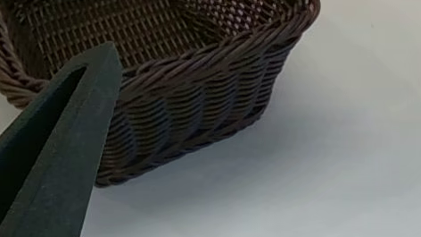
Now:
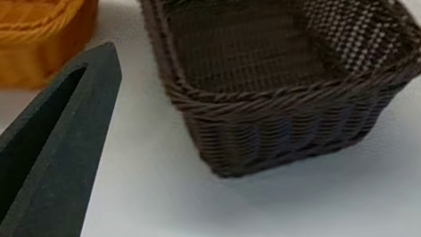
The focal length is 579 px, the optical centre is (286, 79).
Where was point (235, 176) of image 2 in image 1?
[115, 182]
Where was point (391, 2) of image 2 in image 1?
out of view
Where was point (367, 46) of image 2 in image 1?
[250, 13]
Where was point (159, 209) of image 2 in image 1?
out of view
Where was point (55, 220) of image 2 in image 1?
on the gripper
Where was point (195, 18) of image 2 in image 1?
[56, 16]
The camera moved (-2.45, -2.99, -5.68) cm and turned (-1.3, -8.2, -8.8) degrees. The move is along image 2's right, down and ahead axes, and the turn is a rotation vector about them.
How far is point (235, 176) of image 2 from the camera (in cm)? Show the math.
In image 1: (115, 182)
Lens distortion: small
With the camera's turn undone = (115, 182) rotated by (1.3, 8.2, 8.8) degrees = (190, 145)
Shift in x = 190 - 235 = -45 px
Pixels from centre = 190 - 286 = -96 px
Depth = (focal length * move right - pixels from centre * move ahead) / shift = (579 * (-2.45) - (-96) * (-5.68)) / (-45) = (-1418.55 - 545.28) / (-45) = -1963.83 / (-45) = 43.6 cm
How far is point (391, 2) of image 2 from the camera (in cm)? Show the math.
In image 1: out of view, so can't triangulate
Estimated depth: about 46.4 cm
